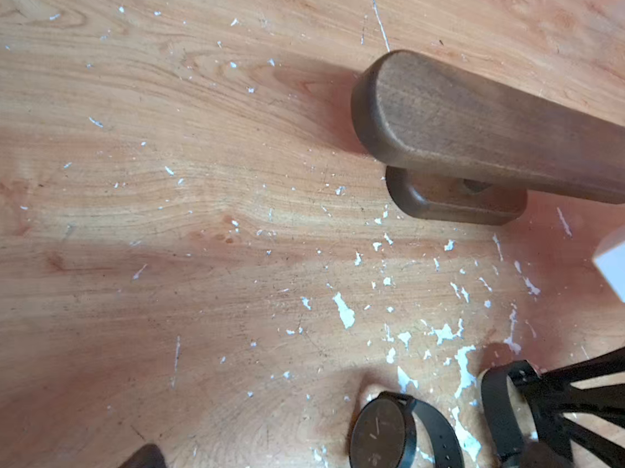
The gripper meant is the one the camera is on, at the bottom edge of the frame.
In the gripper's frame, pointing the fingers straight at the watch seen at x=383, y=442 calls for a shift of 0.021 meters right and 0.072 meters down.
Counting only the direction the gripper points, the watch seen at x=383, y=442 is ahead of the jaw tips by 0.060 meters.
